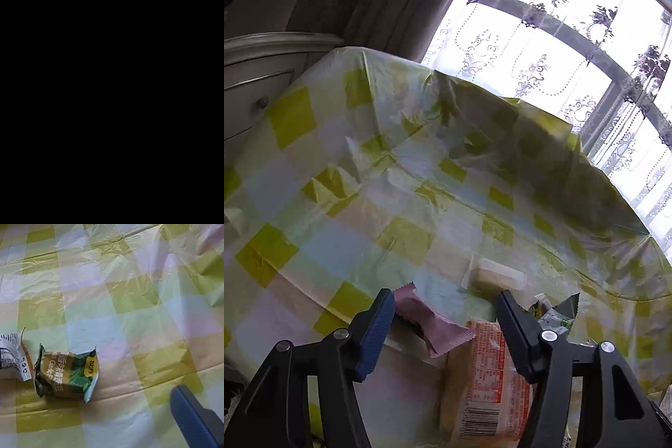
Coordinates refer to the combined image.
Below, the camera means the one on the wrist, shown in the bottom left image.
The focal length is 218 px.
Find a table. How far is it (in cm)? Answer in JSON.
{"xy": [153, 324], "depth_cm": 22.2}
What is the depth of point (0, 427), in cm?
16.4
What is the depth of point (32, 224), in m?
0.44
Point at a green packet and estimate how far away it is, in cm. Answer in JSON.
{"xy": [66, 376], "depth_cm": 17.4}
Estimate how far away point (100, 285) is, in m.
0.27
